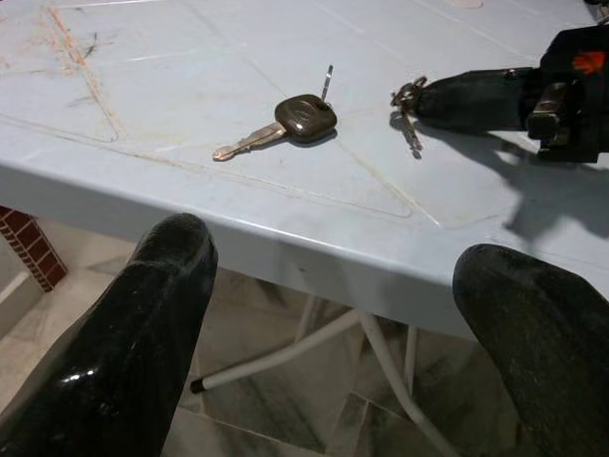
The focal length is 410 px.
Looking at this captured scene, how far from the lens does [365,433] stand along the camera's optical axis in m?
0.810

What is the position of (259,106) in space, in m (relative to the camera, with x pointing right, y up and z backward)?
(-0.029, 0.079, -0.263)

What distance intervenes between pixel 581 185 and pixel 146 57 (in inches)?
11.88

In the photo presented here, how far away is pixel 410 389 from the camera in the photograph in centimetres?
76.7

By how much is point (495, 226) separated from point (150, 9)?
1.102ft

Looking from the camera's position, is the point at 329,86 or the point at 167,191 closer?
the point at 167,191

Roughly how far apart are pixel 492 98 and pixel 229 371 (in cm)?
74.1

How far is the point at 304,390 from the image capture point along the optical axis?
84.4cm

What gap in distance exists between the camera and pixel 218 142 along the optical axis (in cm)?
23.6

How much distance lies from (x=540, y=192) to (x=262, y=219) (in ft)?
0.513

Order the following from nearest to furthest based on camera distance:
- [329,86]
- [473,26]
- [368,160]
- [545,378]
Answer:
[545,378] < [368,160] < [329,86] < [473,26]

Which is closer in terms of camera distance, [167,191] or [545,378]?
[545,378]

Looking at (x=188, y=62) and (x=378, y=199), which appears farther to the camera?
(x=188, y=62)

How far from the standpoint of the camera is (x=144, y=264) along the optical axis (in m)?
0.073

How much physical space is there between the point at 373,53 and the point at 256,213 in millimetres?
202

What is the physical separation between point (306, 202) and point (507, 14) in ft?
1.210

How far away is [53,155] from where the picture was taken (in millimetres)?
219

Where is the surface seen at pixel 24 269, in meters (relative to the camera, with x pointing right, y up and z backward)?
(-0.605, -0.089, -0.885)

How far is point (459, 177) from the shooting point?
0.752 ft

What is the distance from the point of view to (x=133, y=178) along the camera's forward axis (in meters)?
0.211

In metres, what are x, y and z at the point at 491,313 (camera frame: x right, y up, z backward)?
(0.040, -0.018, -0.085)

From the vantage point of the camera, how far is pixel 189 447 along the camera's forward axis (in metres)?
0.787

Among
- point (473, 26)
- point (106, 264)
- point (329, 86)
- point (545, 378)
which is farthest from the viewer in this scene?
point (106, 264)
